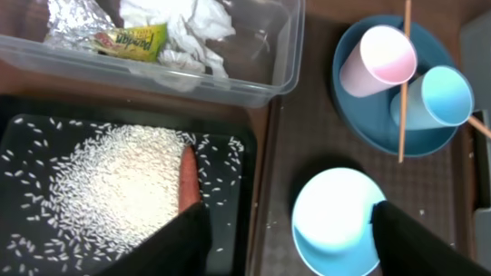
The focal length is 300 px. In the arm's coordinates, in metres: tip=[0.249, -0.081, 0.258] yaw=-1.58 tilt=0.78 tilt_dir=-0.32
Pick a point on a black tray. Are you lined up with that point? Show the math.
Black tray: at (15, 134)
Spot straight below the gripper: (221, 201)
Offset right in the image ~ -0.214 m
Offset up in the image ~ 0.065 m
Image right, in the arm's axes = (cos(yaw), sin(yaw)) = (cos(-1.58), sin(-1.58)) = (-0.009, -1.000)
Image up, in the arm's axes = (-sin(yaw), cos(yaw)) = (1.000, -0.009)
Move = offset right * image right + offset up * image up = -0.214 * (-0.009, -1.000) + 0.065 * (1.000, -0.009) = (0.067, 0.213) m
Target = tip + move = (0.249, -0.081) + (0.067, 0.213) = (0.316, 0.132) m
Length of the move = sqrt(0.067**2 + 0.213**2) = 0.223 m
Lined up (within 0.02 m)? 0.223 >= 0.02, so no
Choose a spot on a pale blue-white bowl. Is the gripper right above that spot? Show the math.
Pale blue-white bowl: at (339, 194)
Spot straight below the gripper: (221, 201)
Offset right in the image ~ 0.146 m
Offset up in the image ~ 0.010 m
Image right, in the arm's axes = (cos(yaw), sin(yaw)) = (cos(-1.58), sin(-1.58)) = (-0.009, -1.000)
Image up, in the arm's axes = (-sin(yaw), cos(yaw)) = (1.000, -0.009)
Move = offset right * image right + offset up * image up = 0.146 * (-0.009, -1.000) + 0.010 * (1.000, -0.009) = (0.009, -0.146) m
Target = tip + move = (0.249, -0.081) + (0.009, -0.146) = (0.258, -0.227) m
Length of the move = sqrt(0.009**2 + (-0.146)**2) = 0.146 m
Lined up (within 0.02 m)? 0.146 >= 0.02, so no
